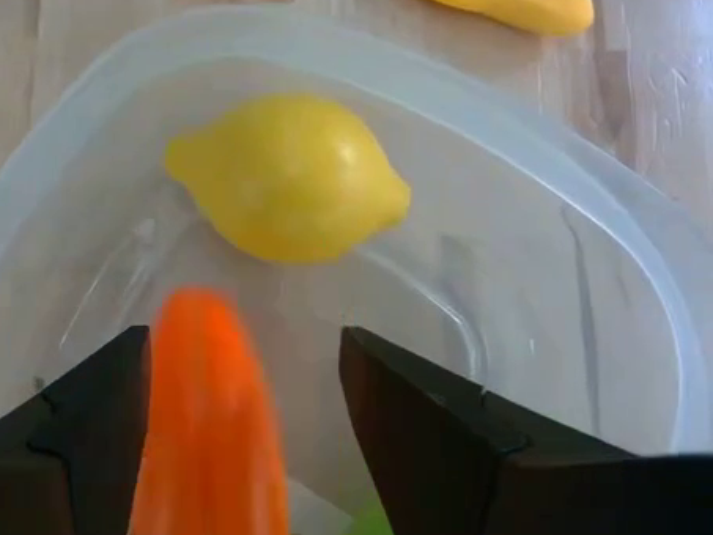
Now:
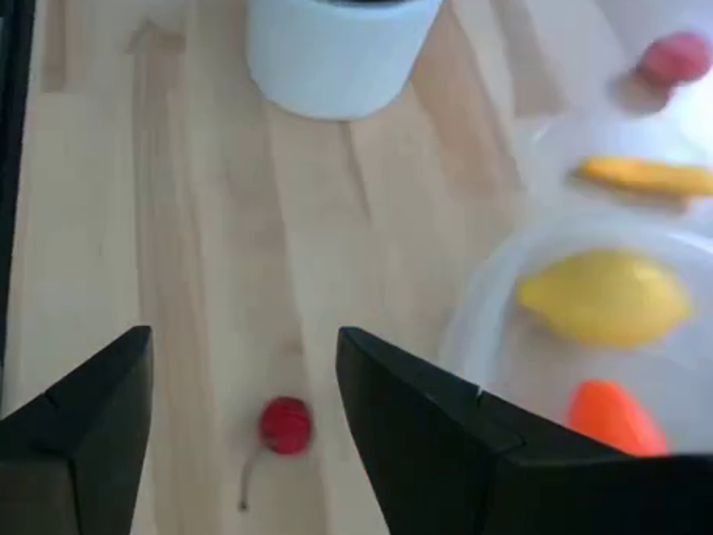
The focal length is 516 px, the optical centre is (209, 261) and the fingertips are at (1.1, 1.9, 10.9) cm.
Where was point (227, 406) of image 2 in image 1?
out of view
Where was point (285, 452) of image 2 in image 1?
out of view
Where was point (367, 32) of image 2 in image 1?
out of view
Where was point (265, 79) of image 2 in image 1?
out of view
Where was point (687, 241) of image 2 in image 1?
[452, 93]
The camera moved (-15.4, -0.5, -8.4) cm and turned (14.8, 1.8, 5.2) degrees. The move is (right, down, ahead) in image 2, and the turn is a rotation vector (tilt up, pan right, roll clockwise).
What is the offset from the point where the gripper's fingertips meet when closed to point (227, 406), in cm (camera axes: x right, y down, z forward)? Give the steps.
In image 1: out of view, so can't triangulate
Depth ≈ 23.1 cm
Right of the camera = (x - centre x) * depth / focal length = (227 - 209) * 23.1 / 516 = 0.8 cm
Down from the camera = (y - centre y) * depth / focal length = (406 - 261) * 23.1 / 516 = 6.5 cm
From the fingertips = (right, down, depth) - fingertips = (0.8, 6.5, 23.1) - (1.1, 1.9, 10.9) = (-0.3, 4.6, 12.2) cm
If I closed now, would that point be between the fingertips? no
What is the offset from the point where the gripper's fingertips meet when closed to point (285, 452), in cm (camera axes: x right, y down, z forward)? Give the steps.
In image 1: out of view, so can't triangulate
Depth ≈ 21.4 cm
Right of the camera = (x - centre x) * depth / focal length = (285 - 209) * 21.4 / 516 = 3.2 cm
Down from the camera = (y - centre y) * depth / focal length = (452 - 261) * 21.4 / 516 = 7.9 cm
From the fingertips = (right, down, depth) - fingertips = (3.2, 7.9, 21.4) - (1.1, 1.9, 10.9) = (2.1, 6.0, 10.5) cm
If I closed now, would that point be between the fingertips? no
